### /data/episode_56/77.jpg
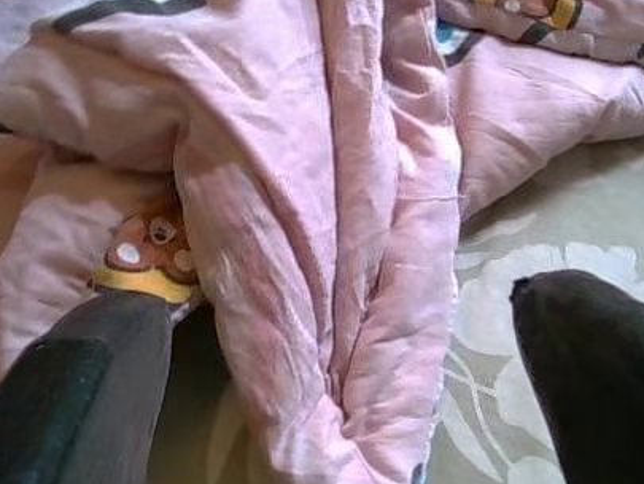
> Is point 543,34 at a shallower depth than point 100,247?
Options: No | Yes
No
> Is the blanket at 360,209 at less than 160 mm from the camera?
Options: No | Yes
No
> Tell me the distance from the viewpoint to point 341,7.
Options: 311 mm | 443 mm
311 mm
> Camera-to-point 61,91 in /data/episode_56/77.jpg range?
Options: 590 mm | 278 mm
278 mm
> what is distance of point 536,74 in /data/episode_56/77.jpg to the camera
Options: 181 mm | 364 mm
364 mm
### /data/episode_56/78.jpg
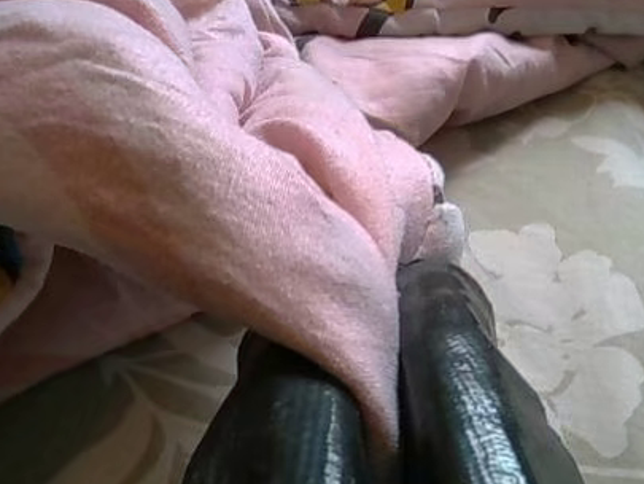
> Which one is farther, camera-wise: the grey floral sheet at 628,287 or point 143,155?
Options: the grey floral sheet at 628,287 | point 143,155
the grey floral sheet at 628,287
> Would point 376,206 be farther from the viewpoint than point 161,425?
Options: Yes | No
No
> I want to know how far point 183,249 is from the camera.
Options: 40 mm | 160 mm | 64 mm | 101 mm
64 mm
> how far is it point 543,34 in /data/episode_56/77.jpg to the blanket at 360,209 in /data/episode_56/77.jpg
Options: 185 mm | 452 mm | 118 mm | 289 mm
185 mm
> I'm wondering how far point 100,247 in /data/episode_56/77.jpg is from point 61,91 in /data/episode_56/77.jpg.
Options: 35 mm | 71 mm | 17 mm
71 mm
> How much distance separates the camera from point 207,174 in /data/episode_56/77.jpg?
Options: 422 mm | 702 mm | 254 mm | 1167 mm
254 mm
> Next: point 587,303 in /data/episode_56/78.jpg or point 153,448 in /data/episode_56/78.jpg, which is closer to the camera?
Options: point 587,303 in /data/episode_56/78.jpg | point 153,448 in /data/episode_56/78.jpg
point 153,448 in /data/episode_56/78.jpg
